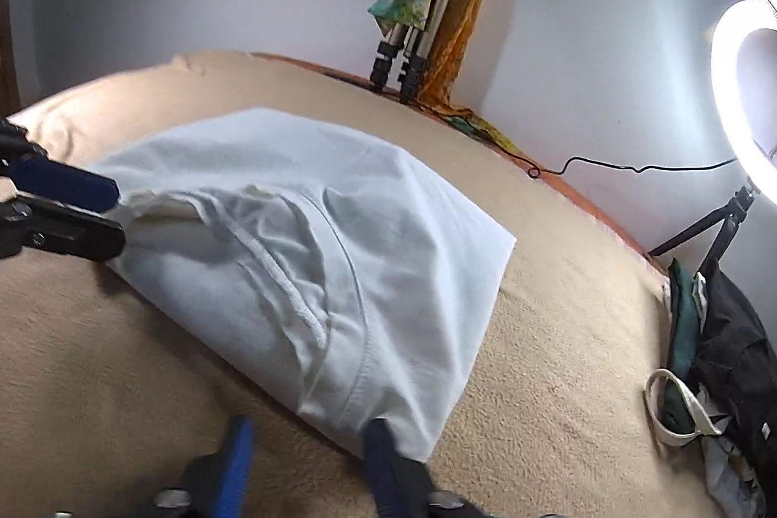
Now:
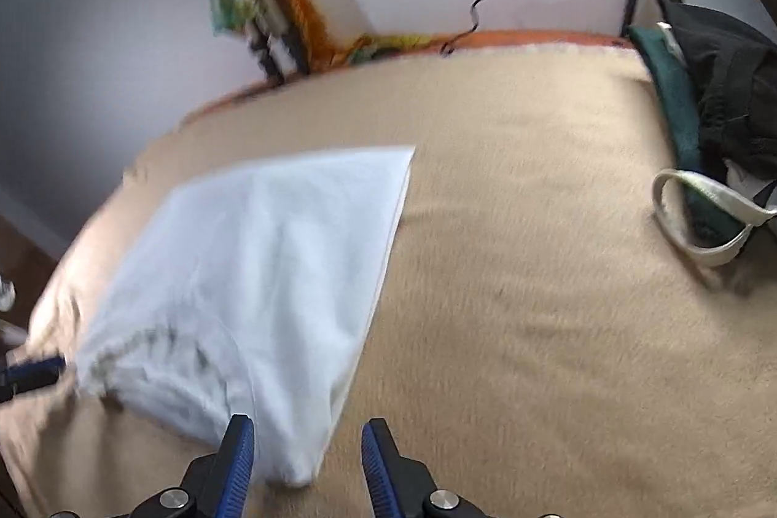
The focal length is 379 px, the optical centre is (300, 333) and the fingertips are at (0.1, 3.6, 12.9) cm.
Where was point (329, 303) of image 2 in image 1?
[452, 311]
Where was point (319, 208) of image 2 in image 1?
[445, 223]
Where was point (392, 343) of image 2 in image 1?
[476, 384]
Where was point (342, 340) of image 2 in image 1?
[461, 351]
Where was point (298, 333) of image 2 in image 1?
[430, 312]
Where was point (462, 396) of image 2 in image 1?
[521, 456]
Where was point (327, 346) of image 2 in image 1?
[454, 346]
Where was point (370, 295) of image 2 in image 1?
[481, 330]
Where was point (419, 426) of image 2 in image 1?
[489, 467]
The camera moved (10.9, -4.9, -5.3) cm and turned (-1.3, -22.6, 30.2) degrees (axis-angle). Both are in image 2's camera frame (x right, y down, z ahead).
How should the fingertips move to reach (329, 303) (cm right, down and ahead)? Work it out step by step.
Match in image 1: (452, 311)
Lens distortion: small
Without the rotation = (452, 311) rotated by (1.3, 22.6, -30.2) degrees = (615, 155)
Shift in x = 615 - 329 = 286 px
Pixels from centre = 615 - 300 = 315 px
Depth = (focal length * move right - pixels from centre * move ahead) / shift = (379 * 10.9 - 315 * (-5.3)) / 286 = (4131.1 - (-1669.5)) / 286 = 5800.6 / 286 = 20.3 cm
Right of the camera = (x - centre x) * depth / focal length = (329 - 300) * 20.3 / 379 = 1.6 cm
Down from the camera = (y - centre y) * depth / focal length = (303 - 333) * 20.3 / 379 = -1.6 cm
Offset = (right, down, depth) - fingertips = (1.6, -1.6, 20.3) - (0.1, 3.6, 12.9) = (1.5, -5.2, 7.4) cm
Would the fingertips close on that exact spot? no
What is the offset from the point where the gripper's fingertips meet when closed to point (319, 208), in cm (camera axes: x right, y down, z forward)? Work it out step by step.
Match in image 1: (445, 223)
Lens distortion: small
Without the rotation = (445, 223) rotated by (1.3, 22.6, -30.2) degrees = (545, 70)
Shift in x = 545 - 319 = 226 px
Pixels from centre = 545 - 300 = 245 px
Depth = (focal length * move right - pixels from centre * move ahead) / shift = (379 * 10.9 - 245 * (-5.3)) / 226 = (4131.1 - (-1298.5)) / 226 = 5429.6 / 226 = 24.0 cm
Right of the camera ~ 1.3 cm
Down from the camera ~ -8.2 cm
Offset = (right, down, depth) - fingertips = (1.3, -8.2, 24.0) - (0.1, 3.6, 12.9) = (1.2, -11.8, 11.1) cm
Would the fingertips close on that exact spot? no
